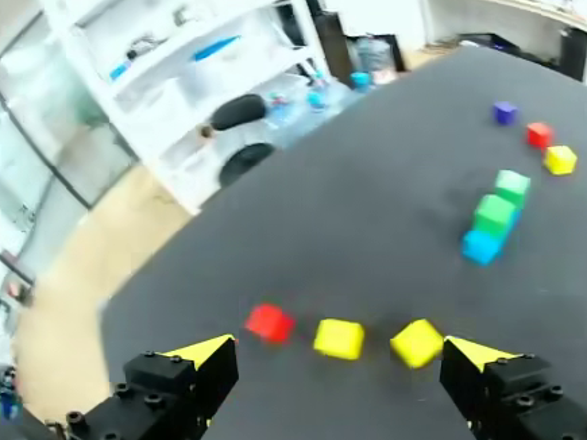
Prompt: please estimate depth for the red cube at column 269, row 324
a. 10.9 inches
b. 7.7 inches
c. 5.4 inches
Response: a.

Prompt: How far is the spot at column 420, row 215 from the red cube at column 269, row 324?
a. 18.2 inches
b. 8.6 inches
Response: b.

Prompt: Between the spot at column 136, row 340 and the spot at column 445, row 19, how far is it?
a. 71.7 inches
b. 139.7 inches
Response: b.

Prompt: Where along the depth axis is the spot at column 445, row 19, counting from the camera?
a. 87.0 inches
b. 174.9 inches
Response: a.

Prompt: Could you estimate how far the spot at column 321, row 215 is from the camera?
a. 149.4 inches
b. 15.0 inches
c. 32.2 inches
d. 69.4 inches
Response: b.

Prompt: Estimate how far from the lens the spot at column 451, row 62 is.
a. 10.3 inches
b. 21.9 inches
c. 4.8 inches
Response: b.

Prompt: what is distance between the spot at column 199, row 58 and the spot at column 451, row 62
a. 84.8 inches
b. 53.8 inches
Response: b.

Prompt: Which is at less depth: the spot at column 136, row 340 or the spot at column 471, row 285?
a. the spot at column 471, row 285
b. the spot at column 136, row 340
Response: a.

